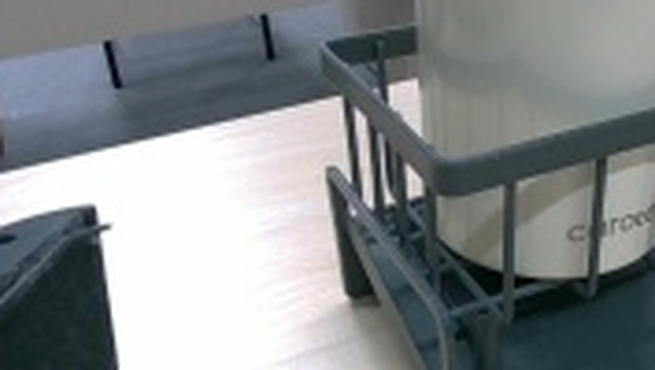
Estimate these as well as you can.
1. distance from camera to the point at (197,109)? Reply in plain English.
From the lens, the point at (197,109) is about 206.3 centimetres away.
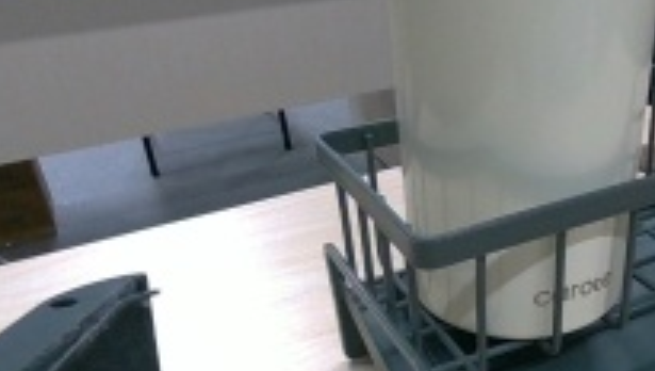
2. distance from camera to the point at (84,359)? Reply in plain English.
From the lens, the point at (84,359) is about 7.7 centimetres away.
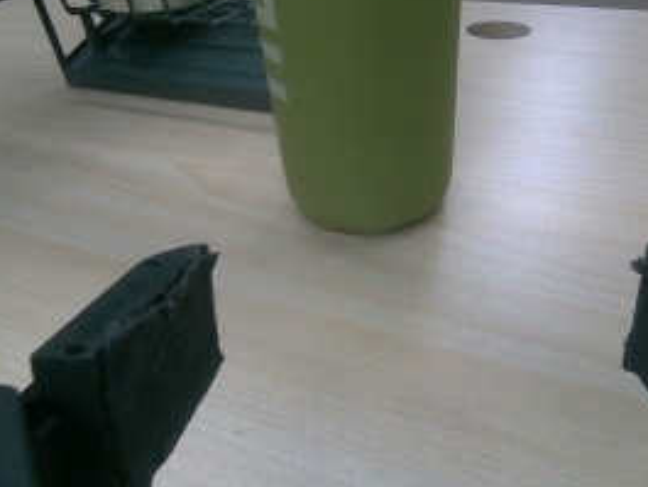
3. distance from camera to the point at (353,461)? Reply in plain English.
From the lens, the point at (353,461) is about 13.6 centimetres away.
